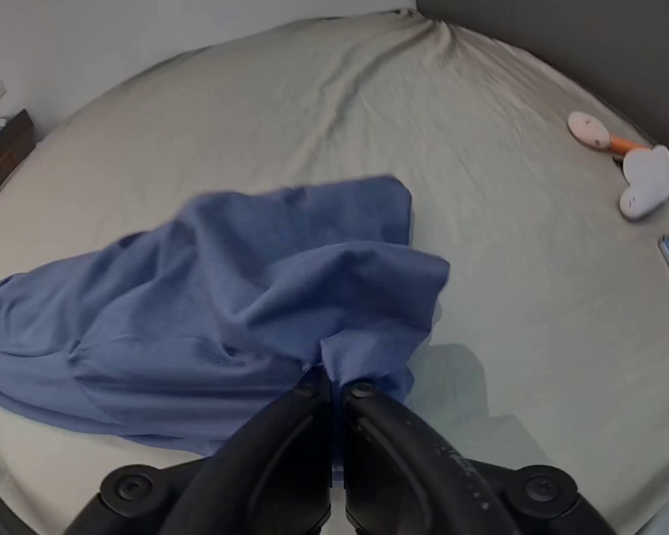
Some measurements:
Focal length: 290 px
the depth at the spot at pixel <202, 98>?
Approximately 17.4 in

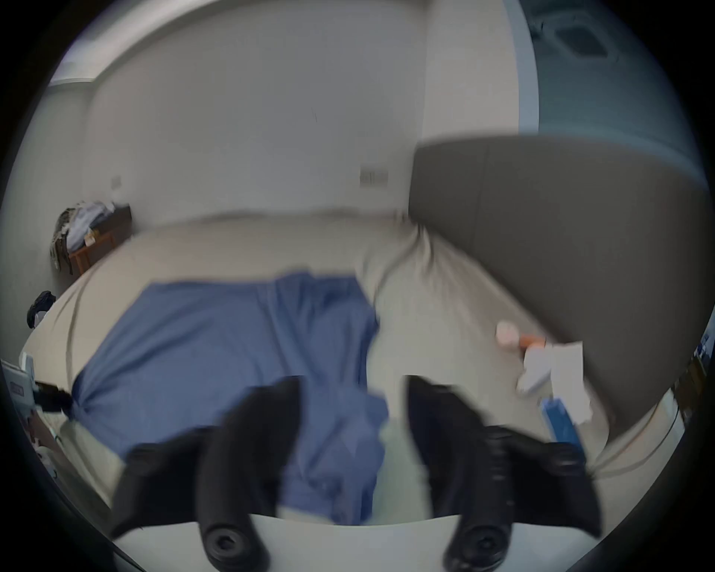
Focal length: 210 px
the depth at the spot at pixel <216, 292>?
Approximately 17.7 in

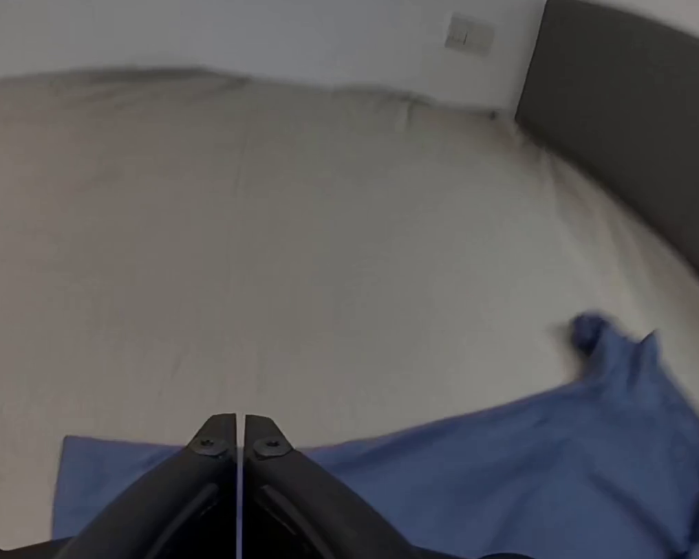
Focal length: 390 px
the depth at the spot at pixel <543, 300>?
Approximately 19.4 in

